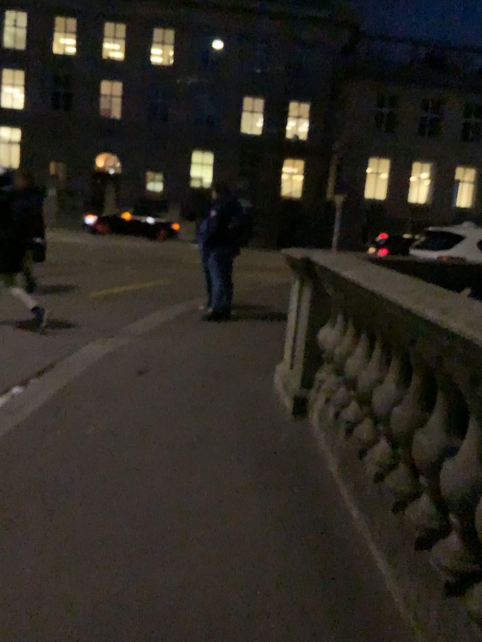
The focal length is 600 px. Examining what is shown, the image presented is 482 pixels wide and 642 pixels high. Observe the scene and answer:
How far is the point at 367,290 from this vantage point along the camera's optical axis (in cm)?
250

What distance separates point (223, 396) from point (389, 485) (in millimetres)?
2022

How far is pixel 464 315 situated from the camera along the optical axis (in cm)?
181

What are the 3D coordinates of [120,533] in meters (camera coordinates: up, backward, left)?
(-0.86, -2.43, 0.49)

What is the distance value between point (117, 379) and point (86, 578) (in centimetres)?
246

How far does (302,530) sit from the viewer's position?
100 inches

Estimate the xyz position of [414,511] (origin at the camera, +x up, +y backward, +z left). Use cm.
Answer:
(-68, -214, -62)

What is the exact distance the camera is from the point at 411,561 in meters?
2.06

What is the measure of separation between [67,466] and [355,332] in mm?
1602

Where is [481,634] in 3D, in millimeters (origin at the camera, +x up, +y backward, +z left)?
(-848, -1610, -651)

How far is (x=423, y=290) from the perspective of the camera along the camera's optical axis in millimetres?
2193

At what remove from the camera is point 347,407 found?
3089 millimetres

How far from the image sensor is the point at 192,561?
227 cm

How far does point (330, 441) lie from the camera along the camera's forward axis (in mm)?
3259

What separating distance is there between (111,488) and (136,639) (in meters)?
1.01

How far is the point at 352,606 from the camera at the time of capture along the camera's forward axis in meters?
2.06

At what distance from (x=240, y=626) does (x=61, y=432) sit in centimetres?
186

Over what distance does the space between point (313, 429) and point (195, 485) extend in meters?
1.02
